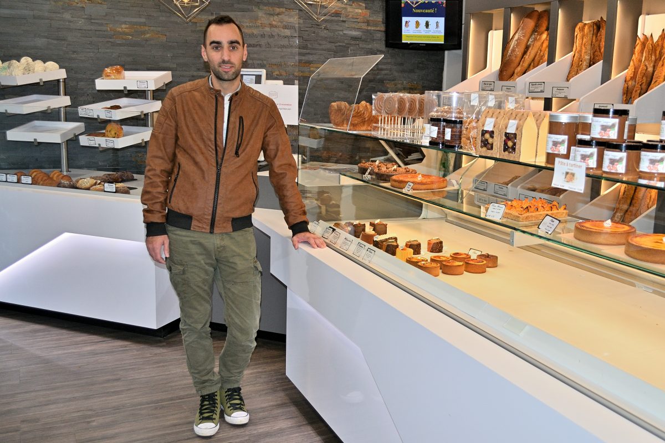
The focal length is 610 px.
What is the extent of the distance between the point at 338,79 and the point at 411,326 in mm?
1243

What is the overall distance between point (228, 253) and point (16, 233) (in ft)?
6.87

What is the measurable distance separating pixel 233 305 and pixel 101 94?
2.24 metres

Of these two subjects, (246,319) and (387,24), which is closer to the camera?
(246,319)

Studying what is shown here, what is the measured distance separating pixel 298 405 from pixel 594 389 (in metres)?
1.79

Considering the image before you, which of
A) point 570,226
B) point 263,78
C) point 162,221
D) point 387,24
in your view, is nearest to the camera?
point 570,226

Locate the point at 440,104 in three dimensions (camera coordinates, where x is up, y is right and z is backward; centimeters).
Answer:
(44, 40, -226)

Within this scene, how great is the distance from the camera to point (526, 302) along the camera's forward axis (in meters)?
1.73

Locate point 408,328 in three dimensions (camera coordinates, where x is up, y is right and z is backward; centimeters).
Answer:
(-33, 23, -186)

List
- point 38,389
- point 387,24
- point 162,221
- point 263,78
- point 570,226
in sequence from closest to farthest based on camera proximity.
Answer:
point 570,226 → point 162,221 → point 38,389 → point 263,78 → point 387,24

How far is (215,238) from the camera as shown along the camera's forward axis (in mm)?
2484

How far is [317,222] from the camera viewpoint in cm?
282

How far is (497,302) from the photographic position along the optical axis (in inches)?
69.1

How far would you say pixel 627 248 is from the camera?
4.75 ft

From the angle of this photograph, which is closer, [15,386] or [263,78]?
[15,386]

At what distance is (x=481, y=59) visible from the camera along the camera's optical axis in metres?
4.55

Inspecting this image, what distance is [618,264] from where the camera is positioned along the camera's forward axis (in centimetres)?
181

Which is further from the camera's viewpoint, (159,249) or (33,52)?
(33,52)

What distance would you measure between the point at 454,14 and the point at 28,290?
387 cm

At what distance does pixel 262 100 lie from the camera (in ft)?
8.26

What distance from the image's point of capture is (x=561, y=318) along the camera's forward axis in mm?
1620

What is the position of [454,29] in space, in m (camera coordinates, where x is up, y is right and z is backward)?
(1.62, 1.03, -5.11)

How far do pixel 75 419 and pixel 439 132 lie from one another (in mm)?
2050
